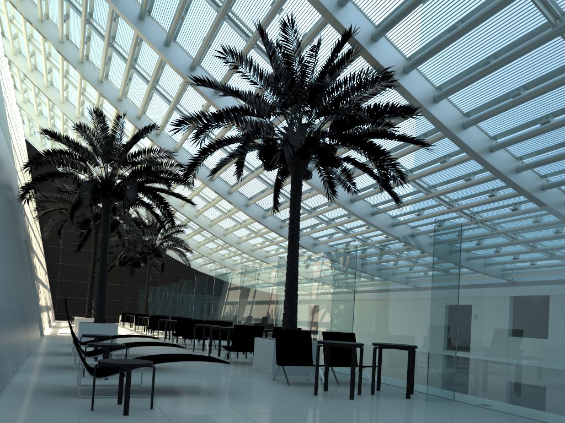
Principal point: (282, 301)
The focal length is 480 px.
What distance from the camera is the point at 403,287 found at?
8.36 metres

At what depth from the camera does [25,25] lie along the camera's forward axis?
19783mm

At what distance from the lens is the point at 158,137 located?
20.2 meters

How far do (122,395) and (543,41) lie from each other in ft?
29.1

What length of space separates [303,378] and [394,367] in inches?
64.7

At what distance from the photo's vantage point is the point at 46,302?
79.0 ft

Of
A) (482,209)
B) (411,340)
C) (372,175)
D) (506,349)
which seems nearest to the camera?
(506,349)

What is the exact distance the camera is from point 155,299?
30.4m

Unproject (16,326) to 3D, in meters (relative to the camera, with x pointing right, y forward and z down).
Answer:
(-4.69, 8.50, 0.45)

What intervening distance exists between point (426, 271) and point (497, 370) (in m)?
2.07

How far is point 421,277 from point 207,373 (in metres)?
4.10

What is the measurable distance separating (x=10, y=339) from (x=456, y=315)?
6705 millimetres

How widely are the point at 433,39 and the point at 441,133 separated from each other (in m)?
2.38

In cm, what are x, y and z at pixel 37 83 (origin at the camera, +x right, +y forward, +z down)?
(-1210, 2378, -1074)

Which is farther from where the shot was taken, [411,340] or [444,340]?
[411,340]

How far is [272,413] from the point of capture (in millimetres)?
5358

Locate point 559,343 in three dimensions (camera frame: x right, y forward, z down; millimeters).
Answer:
(3262, 5659, 501)

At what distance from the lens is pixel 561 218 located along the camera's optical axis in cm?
575

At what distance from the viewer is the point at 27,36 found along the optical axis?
20665mm

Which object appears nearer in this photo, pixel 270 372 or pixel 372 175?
pixel 270 372

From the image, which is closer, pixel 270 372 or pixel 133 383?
pixel 133 383

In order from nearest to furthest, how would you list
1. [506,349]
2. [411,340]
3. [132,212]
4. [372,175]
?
[506,349], [411,340], [372,175], [132,212]

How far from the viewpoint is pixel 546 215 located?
19.5 feet
